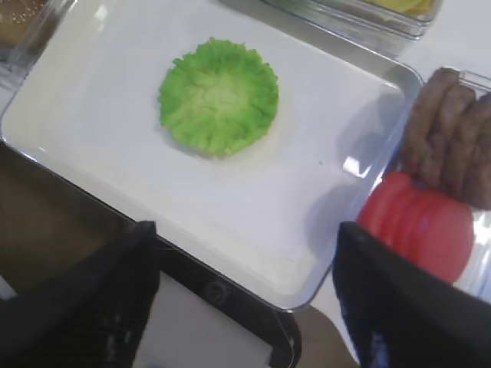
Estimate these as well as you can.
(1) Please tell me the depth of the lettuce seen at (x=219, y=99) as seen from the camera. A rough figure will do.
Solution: I'd say 15 in.
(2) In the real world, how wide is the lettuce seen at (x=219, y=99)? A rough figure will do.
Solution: Somewhere near 4 in.
